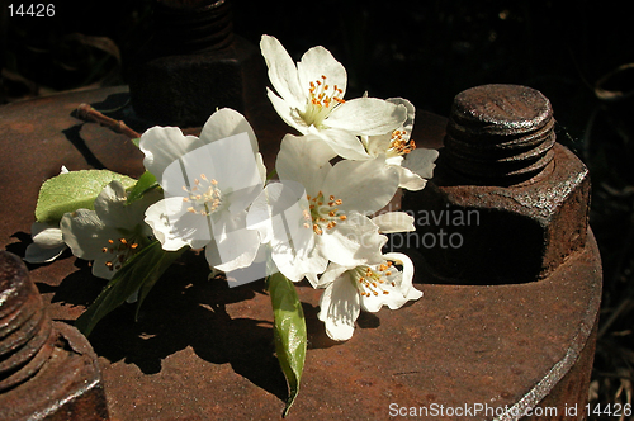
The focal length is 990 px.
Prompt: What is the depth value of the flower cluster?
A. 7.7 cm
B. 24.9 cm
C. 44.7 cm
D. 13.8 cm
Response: B. 24.9 cm

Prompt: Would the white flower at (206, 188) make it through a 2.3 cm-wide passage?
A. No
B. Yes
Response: A. No

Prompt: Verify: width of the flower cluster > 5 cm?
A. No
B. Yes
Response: B. Yes

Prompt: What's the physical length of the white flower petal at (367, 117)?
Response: 2.2 cm

